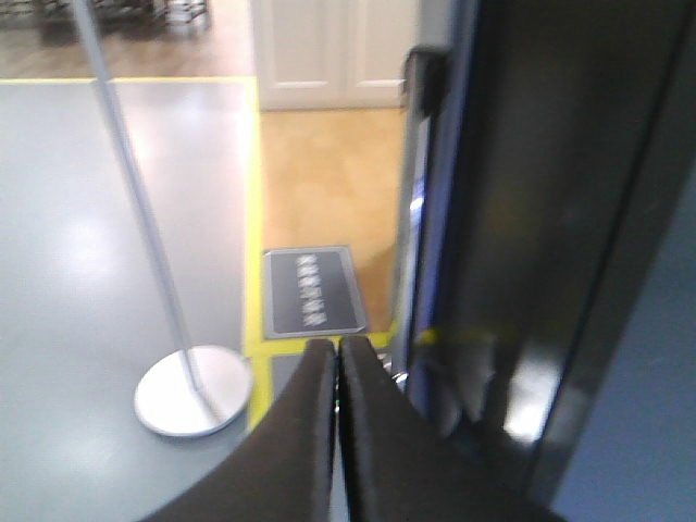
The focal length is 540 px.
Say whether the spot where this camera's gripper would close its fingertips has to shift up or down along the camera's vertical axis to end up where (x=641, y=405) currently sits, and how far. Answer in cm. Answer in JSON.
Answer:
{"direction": "down", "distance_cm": 20.2}

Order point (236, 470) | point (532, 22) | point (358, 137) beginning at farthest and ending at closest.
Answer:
point (358, 137)
point (532, 22)
point (236, 470)

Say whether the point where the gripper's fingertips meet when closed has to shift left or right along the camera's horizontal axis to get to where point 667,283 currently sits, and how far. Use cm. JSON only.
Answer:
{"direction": "right", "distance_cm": 38.0}

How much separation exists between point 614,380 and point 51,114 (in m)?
2.947

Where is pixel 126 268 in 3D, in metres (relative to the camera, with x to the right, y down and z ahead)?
(-0.682, 0.103, 1.761)

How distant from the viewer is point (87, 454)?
47.28 inches

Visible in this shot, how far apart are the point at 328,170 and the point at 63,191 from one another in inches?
42.73

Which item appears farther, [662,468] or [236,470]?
[662,468]

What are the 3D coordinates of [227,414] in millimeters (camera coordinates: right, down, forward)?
(-250, 413, 1250)

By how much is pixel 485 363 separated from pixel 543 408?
245 mm

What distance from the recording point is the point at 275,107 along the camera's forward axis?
2.974 metres

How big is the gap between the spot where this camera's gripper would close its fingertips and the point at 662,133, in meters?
0.588

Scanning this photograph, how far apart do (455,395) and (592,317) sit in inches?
25.37

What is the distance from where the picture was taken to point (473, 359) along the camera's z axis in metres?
1.197

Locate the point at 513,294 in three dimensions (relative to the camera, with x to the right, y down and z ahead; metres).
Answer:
(0.317, 0.103, 0.963)

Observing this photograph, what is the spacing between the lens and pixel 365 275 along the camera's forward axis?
1.746 metres

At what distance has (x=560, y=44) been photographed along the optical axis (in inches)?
30.08

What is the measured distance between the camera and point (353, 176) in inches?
91.41

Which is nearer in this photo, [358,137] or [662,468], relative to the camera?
[662,468]

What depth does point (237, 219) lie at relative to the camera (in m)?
2.022

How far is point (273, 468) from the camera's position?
69 millimetres

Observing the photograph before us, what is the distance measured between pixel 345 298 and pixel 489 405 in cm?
62.1

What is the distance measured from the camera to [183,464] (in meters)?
1.181

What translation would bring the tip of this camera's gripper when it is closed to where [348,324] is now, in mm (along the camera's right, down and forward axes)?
(36, 224, 1428)

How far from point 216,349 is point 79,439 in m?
0.363

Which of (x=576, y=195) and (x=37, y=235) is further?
(x=37, y=235)

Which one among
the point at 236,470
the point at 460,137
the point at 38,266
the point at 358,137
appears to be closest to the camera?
the point at 236,470
